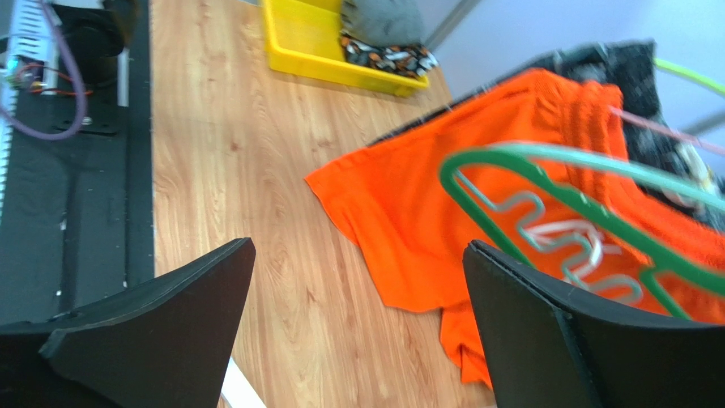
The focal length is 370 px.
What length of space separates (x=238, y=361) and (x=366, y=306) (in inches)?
8.26

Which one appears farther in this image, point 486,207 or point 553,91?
point 486,207

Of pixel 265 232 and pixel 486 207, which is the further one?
pixel 265 232

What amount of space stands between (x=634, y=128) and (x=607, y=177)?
0.242 ft

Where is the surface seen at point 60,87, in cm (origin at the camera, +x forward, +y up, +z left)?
(47.9, 15.3, 39.4)

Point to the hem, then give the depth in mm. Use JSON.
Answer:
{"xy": [371, 255], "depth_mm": 615}

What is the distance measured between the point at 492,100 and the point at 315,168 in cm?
31.9

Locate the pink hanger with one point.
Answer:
[655,126]

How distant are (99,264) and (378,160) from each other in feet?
1.343

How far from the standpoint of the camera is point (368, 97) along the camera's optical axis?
801mm

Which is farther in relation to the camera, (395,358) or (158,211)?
(395,358)

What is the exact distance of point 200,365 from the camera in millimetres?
102

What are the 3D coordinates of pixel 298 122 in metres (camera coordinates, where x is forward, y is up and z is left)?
(0.670, 0.147, 0.109)

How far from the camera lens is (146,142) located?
0.519 metres

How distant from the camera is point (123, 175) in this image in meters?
0.482

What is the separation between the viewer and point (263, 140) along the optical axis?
615 mm

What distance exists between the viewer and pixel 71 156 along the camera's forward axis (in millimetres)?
456

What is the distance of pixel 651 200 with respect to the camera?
379 millimetres

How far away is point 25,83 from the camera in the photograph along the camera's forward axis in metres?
0.461
